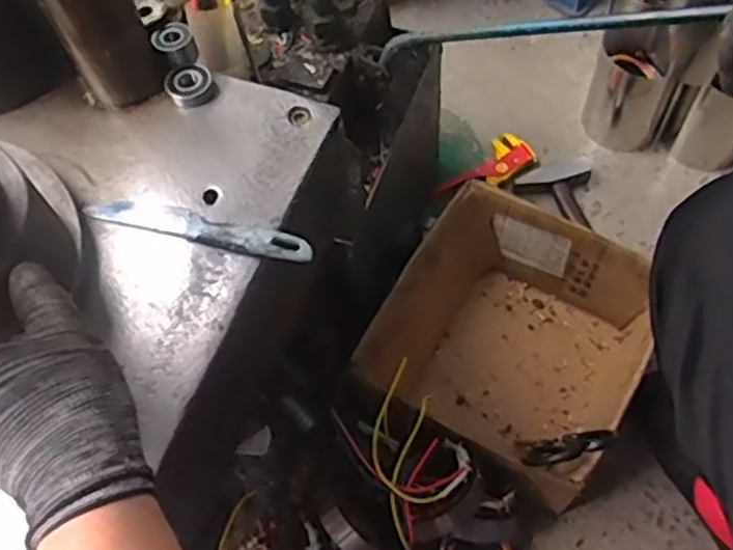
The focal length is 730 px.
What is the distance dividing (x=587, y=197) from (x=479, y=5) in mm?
454

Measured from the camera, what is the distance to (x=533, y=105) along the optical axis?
1.186m

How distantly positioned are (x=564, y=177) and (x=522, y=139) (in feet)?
0.334

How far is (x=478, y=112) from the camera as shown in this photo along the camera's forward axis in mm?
1180

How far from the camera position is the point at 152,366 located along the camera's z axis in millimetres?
518

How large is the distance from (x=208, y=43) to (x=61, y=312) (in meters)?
0.400

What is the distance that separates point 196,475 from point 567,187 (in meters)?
0.661

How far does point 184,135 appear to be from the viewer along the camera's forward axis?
618mm

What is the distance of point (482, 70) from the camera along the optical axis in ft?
3.947

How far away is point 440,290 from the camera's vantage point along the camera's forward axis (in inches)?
37.27

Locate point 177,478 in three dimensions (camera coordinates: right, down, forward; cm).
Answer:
(-20.2, 21.9, 79.8)

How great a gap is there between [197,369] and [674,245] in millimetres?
349

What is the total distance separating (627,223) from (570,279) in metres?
0.188

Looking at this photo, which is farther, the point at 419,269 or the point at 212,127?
the point at 419,269

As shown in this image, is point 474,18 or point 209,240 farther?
point 474,18

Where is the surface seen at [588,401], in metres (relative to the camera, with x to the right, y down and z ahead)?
(0.288, 0.163, 0.940)

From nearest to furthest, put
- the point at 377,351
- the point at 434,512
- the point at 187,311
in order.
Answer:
the point at 187,311 → the point at 434,512 → the point at 377,351

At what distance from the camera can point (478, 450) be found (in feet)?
2.555

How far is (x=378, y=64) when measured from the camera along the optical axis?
775mm

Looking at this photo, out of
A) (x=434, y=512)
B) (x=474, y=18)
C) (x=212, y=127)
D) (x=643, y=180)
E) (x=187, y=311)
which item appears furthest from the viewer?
(x=474, y=18)

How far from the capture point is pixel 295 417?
0.901 m

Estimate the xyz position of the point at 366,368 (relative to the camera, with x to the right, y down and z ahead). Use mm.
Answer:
(0, 106, 828)

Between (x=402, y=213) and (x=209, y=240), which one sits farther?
(x=402, y=213)
